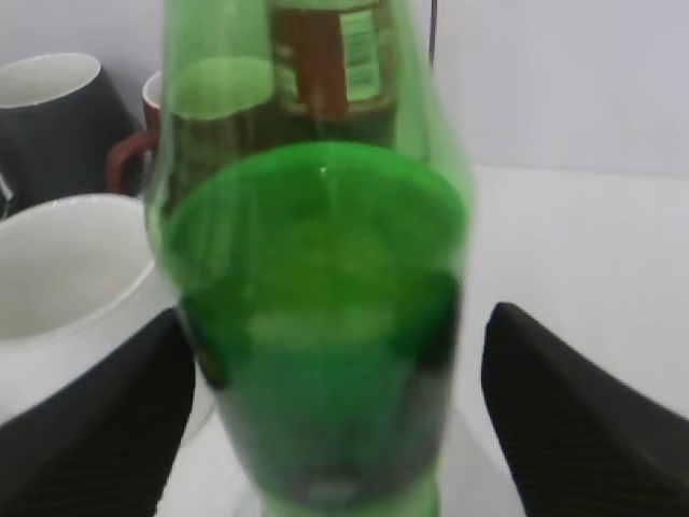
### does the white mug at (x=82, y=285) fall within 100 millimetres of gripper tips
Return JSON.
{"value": false}

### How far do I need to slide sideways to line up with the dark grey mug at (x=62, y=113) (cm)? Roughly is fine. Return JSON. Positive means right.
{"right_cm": -17}

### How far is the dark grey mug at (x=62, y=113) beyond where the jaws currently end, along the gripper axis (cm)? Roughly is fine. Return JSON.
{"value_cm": 23}

